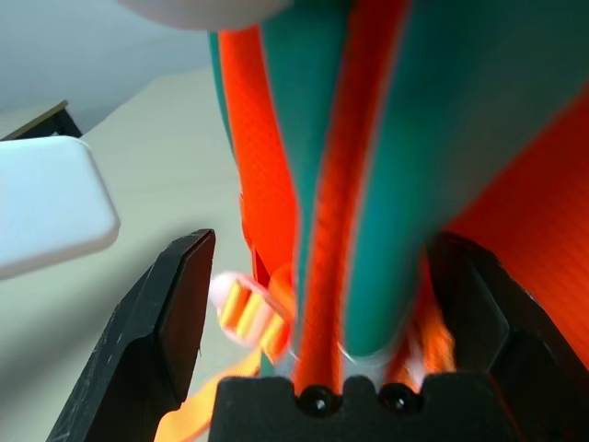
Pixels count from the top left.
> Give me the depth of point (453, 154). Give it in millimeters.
76 mm
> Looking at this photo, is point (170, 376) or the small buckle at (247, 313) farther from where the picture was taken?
The small buckle at (247, 313)
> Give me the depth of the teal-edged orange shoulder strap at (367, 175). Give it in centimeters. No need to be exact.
8 cm
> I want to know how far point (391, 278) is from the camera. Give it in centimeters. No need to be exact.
9 cm
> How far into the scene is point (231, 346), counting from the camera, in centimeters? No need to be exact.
27 cm
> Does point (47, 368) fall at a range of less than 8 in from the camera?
No
